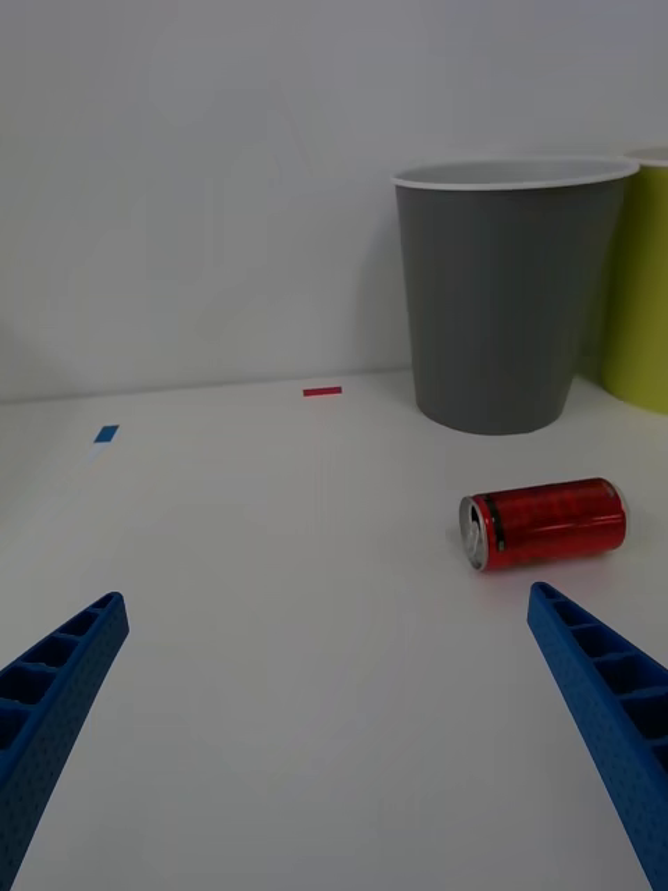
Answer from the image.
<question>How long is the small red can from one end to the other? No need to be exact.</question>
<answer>Approximately 11 cm.</answer>
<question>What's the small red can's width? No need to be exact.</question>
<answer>Approximately 5 cm.</answer>
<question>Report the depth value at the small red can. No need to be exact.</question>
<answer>Approximately 36 cm.</answer>
